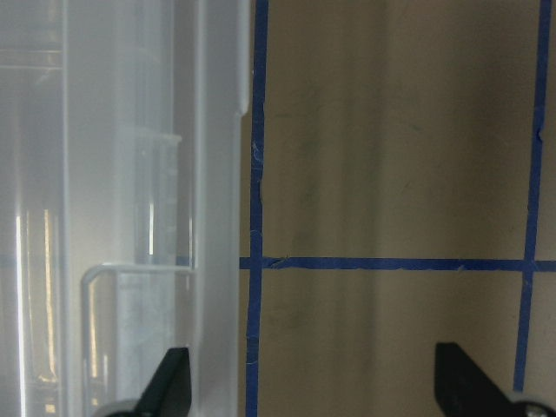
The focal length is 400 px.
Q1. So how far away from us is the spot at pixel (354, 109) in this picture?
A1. 32.5 cm

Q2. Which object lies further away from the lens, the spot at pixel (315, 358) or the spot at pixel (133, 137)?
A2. the spot at pixel (315, 358)

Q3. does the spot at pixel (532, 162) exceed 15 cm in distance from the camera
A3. yes

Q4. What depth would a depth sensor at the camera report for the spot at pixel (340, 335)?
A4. 33.8 cm

